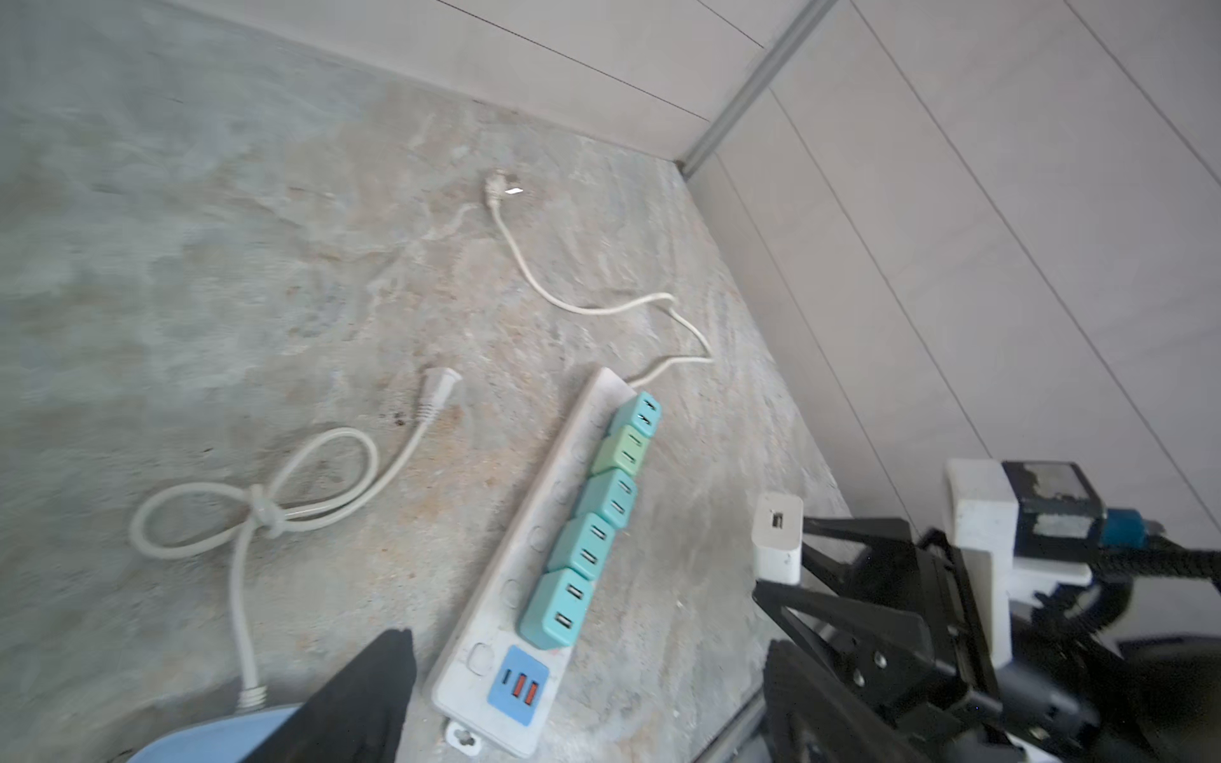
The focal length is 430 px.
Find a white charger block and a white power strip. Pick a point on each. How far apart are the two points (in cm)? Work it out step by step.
White charger block: pixel (778, 510), depth ≈ 26.8 cm
White power strip: pixel (464, 676), depth ≈ 26.4 cm
Offset across the image ≈ 21.7 cm
Depth offset = 26.8 − 26.4 = 0.4 cm
Distance = √(offset across the image² + depth offset²) = √(21.7² + 0.4²) = 21.7 cm
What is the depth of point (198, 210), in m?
0.310
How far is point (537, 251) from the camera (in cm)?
48.1
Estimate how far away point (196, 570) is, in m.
0.237
